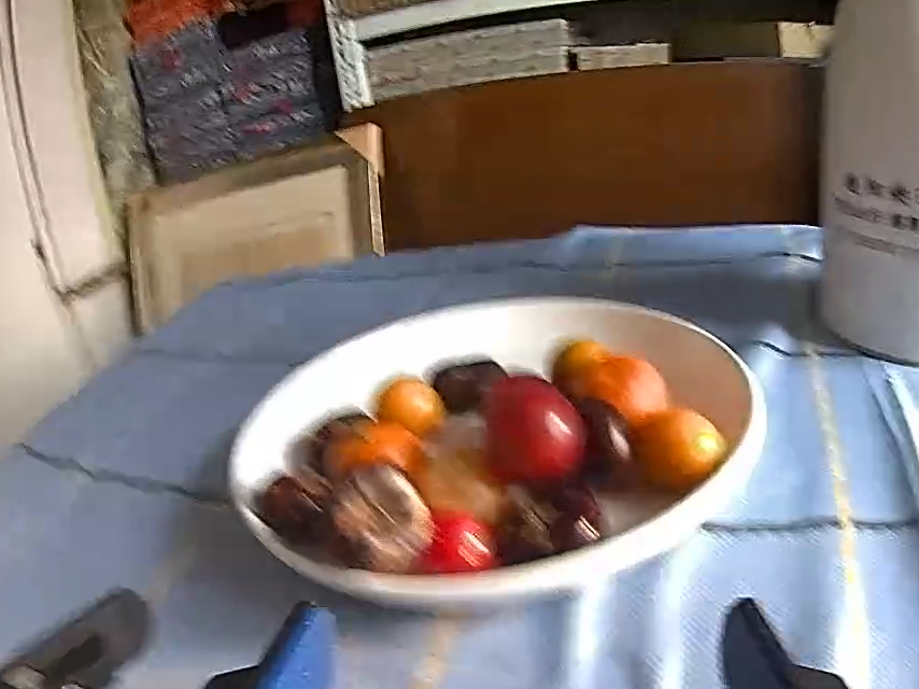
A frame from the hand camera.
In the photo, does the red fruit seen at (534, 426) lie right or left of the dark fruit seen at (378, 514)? Right
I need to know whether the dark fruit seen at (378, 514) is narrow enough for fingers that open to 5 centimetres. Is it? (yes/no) Yes
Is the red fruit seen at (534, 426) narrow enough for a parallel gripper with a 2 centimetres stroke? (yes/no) No
